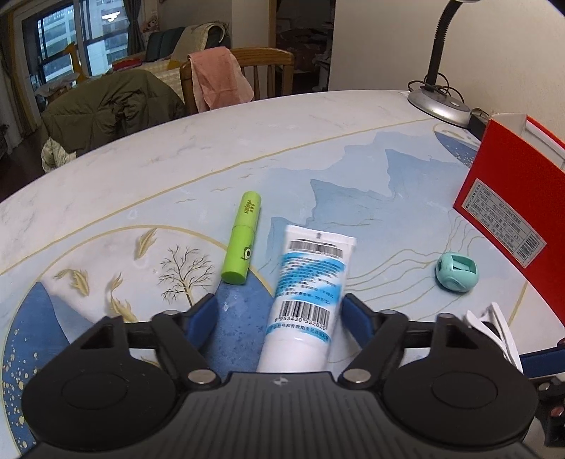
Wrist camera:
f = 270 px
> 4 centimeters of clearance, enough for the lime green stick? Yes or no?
Yes.
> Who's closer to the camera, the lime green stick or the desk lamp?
The lime green stick.
